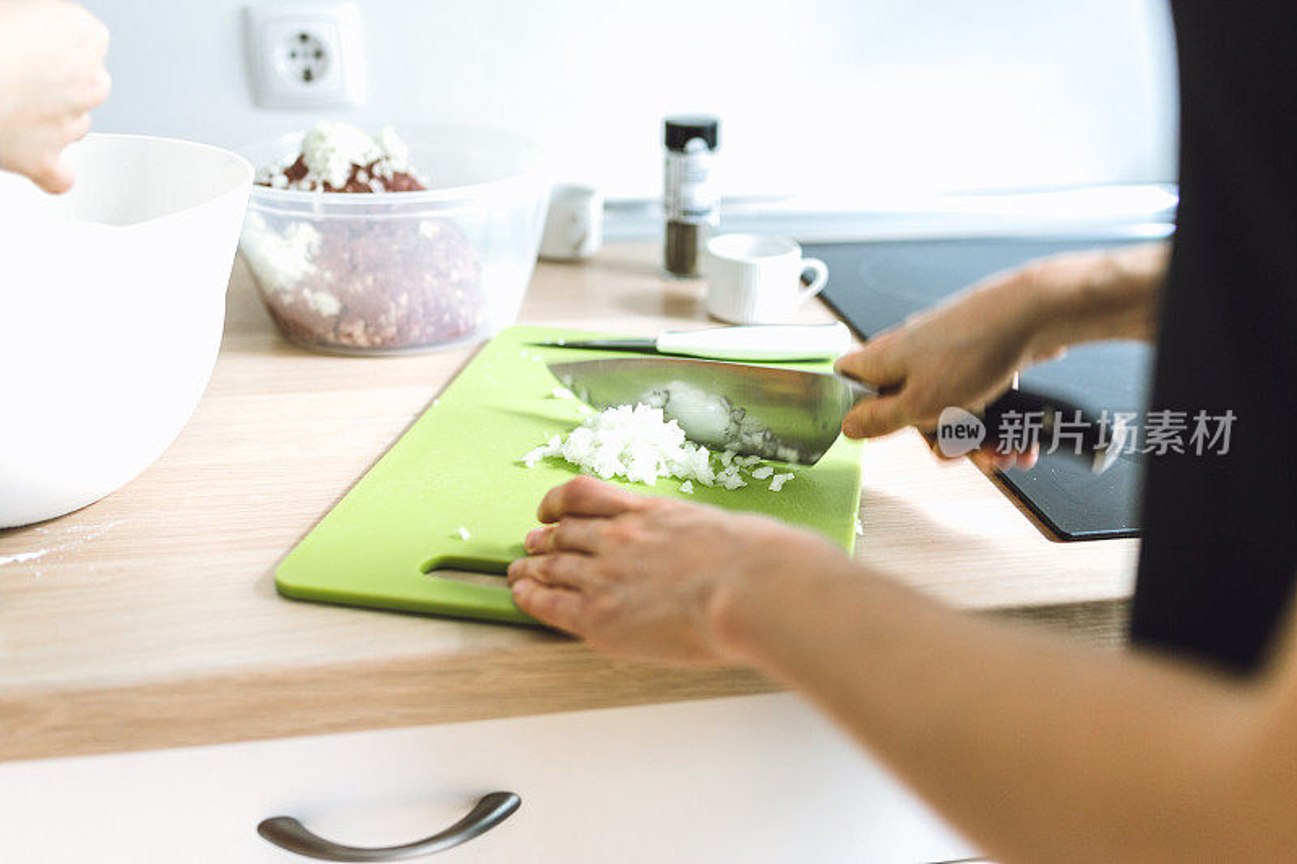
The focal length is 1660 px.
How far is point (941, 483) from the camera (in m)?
0.922
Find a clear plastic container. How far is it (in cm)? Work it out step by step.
Position in the image: (401, 247)
Endpoints: (258, 279), (543, 211)
Span in pixels = sqrt((543 - 258)^2 + (279 - 211)^2) = 293 px
Actual span ≈ 18.6 cm
Depth = focal length * actual span / span in pixels = 1660 * 18.6 / 293 = 105.4 cm
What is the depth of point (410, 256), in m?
1.034
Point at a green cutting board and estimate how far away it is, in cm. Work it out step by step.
Position in the image: (500, 491)
Endpoints: (276, 569), (855, 443)
Span in pixels = sqrt((855 - 276)^2 + (569 - 443)^2) = 593 px
Actual span ≈ 31.6 cm
Depth = focal length * actual span / span in pixels = 1660 * 31.6 / 593 = 88.5 cm
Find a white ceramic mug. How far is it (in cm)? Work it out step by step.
Position in the image: (759, 278)
Endpoints: (707, 278), (827, 279)
Span in pixels = sqrt((827 - 707)^2 + (279 - 278)^2) = 120 px
Actual span ≈ 8.2 cm
Depth = focal length * actual span / span in pixels = 1660 * 8.2 / 120 = 113.4 cm
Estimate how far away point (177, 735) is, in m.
0.775
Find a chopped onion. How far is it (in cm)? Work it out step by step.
Position in the image: (649, 453)
Endpoints: (529, 453), (791, 475)
Span in pixels = sqrt((791 - 529)^2 + (475 - 453)^2) = 263 px
Actual span ≈ 14.5 cm
Depth = focal length * actual span / span in pixels = 1660 * 14.5 / 263 = 91.5 cm
